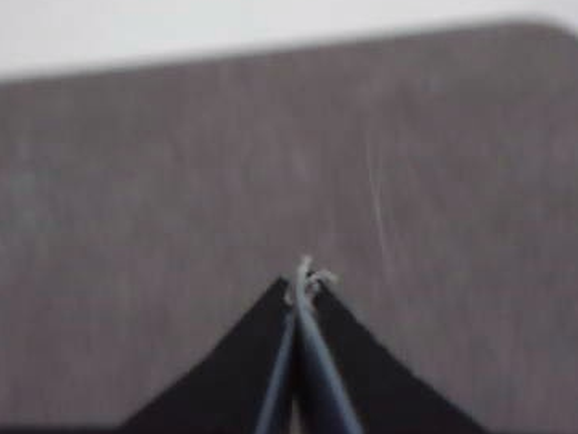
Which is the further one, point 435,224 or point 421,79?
point 421,79

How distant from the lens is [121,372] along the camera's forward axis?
1.191 ft

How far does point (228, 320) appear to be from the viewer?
0.39 metres

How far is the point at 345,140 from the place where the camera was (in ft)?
1.85

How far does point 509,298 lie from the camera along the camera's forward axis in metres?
0.39

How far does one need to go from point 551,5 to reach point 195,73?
39.9 cm

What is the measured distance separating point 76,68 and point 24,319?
41.2 cm

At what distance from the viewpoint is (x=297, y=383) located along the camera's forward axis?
12.3 centimetres

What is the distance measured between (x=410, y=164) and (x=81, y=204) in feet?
0.77

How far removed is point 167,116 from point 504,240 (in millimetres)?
322

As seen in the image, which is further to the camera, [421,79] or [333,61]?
[333,61]

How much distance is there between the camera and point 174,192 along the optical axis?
0.51 m

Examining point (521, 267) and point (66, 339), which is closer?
point (66, 339)

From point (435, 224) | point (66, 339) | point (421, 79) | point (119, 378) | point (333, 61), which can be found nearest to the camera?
point (119, 378)

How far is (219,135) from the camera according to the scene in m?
0.59

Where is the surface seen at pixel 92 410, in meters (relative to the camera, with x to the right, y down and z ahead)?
(-0.090, 0.088, 0.343)

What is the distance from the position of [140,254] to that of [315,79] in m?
0.31

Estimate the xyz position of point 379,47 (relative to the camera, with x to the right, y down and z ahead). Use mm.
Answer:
(97, -181, 758)

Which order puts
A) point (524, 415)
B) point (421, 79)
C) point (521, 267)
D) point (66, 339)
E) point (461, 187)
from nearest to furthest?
point (524, 415) < point (66, 339) < point (521, 267) < point (461, 187) < point (421, 79)

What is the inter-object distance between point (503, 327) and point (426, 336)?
4.0 centimetres

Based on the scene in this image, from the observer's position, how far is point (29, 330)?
0.39 meters

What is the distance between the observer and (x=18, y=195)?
0.52 meters

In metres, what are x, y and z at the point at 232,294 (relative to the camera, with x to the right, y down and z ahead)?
(-0.032, 0.043, 0.409)
